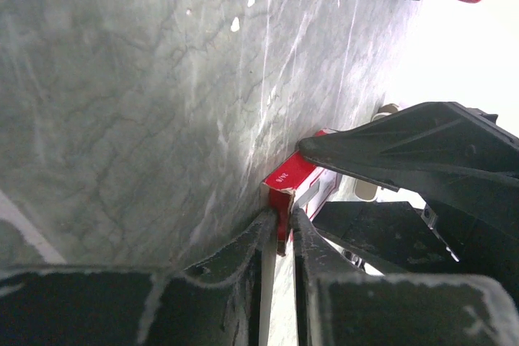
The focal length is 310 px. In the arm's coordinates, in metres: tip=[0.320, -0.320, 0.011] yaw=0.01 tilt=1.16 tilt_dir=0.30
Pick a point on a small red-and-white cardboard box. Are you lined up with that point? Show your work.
Small red-and-white cardboard box: at (303, 184)
Where the gripper would land if it went straight down: (284, 211)
Offset right in the image ≈ 0.005 m
Offset up in the image ≈ 0.015 m
Image right, in the arm's axes = (cos(yaw), sin(yaw)) = (cos(0.01), sin(0.01)) = (1.000, 0.010)
Image up, in the arm's axes = (-sin(yaw), cos(yaw)) = (-0.010, 1.000)
Move = offset right × image right + offset up × image up = 0.005 × (1.000, 0.010) + 0.015 × (-0.010, 1.000) = (0.005, 0.015) m
Goal = tip + move = (0.320, -0.320) + (0.005, 0.015) = (0.325, -0.305) m
Length of the move = √(0.005² + 0.015²) = 0.016 m
Lined up (within 0.02 m)? 0.016 < 0.02, so yes
